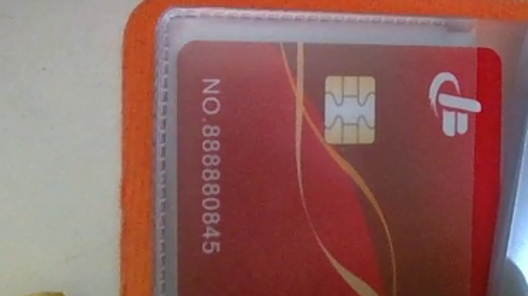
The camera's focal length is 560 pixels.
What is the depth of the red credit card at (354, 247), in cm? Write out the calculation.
True size: about 4.9 cm
Endpoints: (177, 246), (470, 249)
Size in the image = sqrt((470 - 177)^2 + (249 - 246)^2) = 293 px
Depth = focal length * true size / size in the image = 560 * 4.9 / 293 = 9.4 cm
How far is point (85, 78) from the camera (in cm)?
9.4
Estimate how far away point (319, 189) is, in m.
0.090
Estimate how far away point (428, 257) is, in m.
0.092
